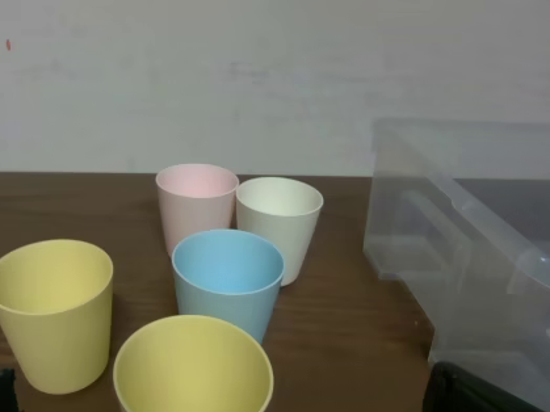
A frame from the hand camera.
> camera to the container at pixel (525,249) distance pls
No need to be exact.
~22 centimetres
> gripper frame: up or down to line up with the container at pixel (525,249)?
Down
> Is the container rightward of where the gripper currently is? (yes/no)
Yes
